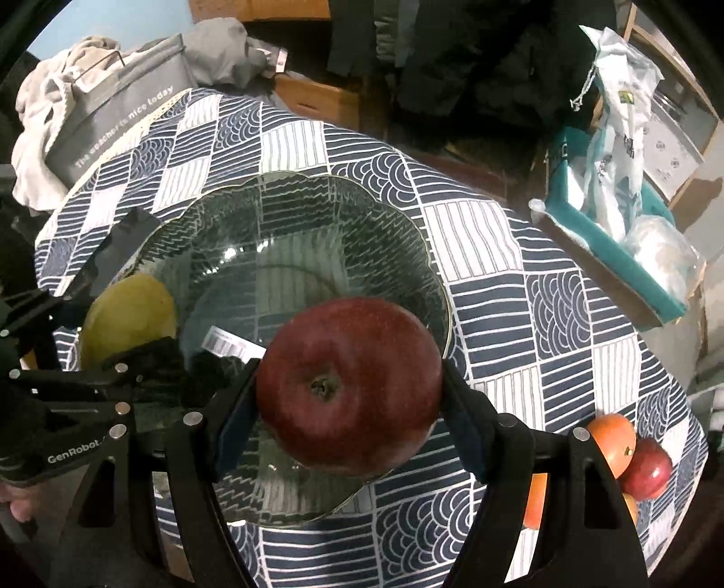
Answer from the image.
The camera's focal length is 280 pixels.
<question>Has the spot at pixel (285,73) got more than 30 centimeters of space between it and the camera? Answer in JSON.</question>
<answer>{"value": true}</answer>
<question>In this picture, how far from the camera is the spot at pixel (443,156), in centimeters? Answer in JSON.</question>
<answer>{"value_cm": 60.2}</answer>
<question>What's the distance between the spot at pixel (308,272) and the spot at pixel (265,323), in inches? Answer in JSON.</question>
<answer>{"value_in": 2.1}</answer>
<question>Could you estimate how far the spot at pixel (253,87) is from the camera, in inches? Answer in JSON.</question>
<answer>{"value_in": 23.9}</answer>
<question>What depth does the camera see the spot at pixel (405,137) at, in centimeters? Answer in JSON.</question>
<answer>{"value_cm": 64.2}</answer>
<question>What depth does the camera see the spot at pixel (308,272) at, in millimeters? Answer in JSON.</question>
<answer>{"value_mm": 220}</answer>
